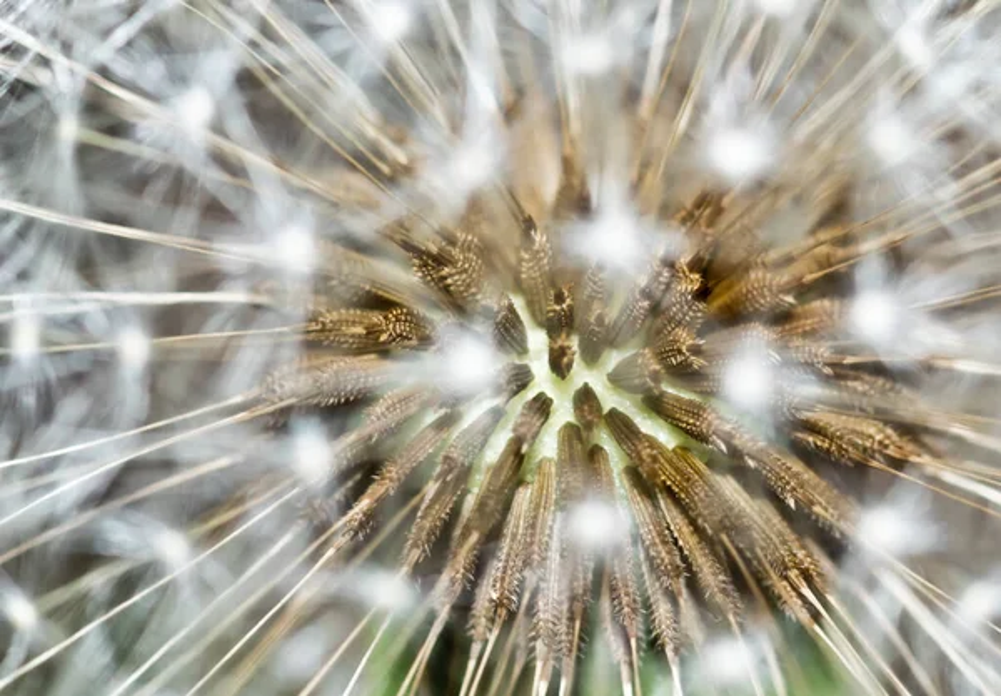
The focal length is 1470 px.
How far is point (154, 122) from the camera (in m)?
0.03
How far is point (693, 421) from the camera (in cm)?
2.8
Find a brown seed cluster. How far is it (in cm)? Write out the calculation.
Pixel: (609, 453)
Endpoints: (269, 393), (930, 458)
Span in pixels = √((930 - 269)² + (458 - 393)²) = 664 px
Actual span ≈ 1.3 cm
Depth = focal length × actual span / span in pixels = 1470 × 1.3 / 664 = 2.9 cm
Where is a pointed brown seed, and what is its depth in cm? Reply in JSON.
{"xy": [447, 484], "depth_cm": 2.8}
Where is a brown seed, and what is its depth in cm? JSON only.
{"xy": [534, 269], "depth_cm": 2.9}
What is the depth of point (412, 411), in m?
0.03
